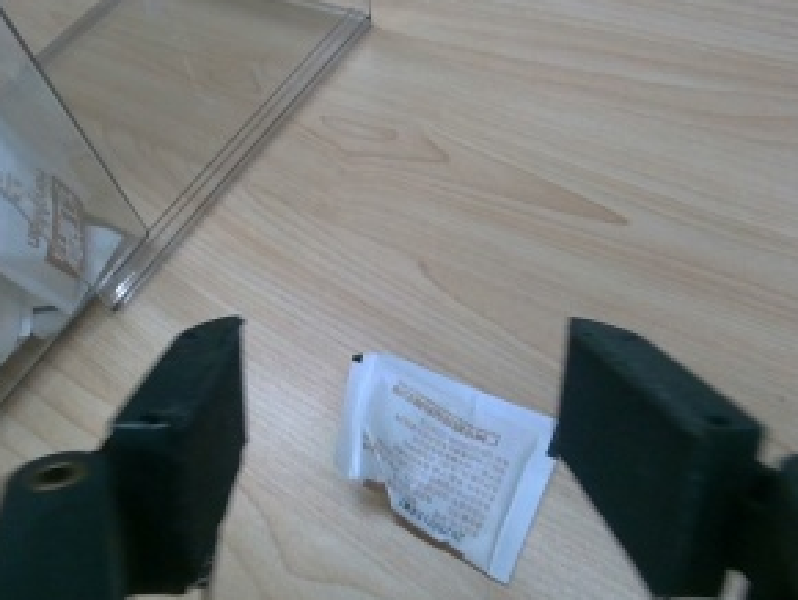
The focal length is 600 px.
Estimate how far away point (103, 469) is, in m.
0.068
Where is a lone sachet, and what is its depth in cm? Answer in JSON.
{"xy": [444, 458], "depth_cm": 18.1}
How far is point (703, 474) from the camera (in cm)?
6.9
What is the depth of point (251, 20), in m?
0.303
